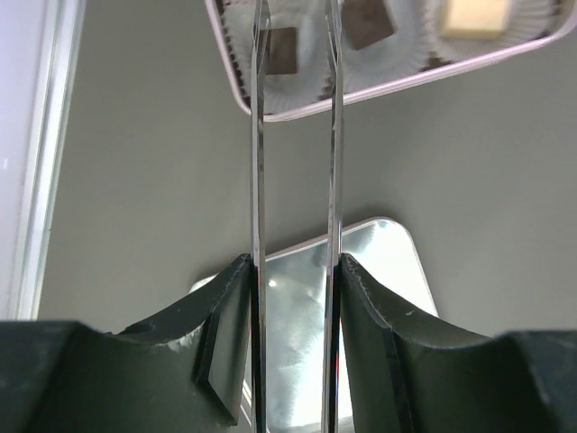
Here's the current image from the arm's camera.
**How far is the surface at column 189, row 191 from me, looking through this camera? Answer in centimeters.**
About 28.0 centimeters.

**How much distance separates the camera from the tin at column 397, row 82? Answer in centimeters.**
About 19.2 centimeters.

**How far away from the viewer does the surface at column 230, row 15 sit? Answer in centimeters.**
About 21.2 centimeters.

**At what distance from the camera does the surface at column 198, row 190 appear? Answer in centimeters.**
About 27.9 centimeters.

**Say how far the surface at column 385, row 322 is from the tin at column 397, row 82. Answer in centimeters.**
About 15.4 centimeters.

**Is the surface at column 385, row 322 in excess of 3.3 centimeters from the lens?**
Yes.

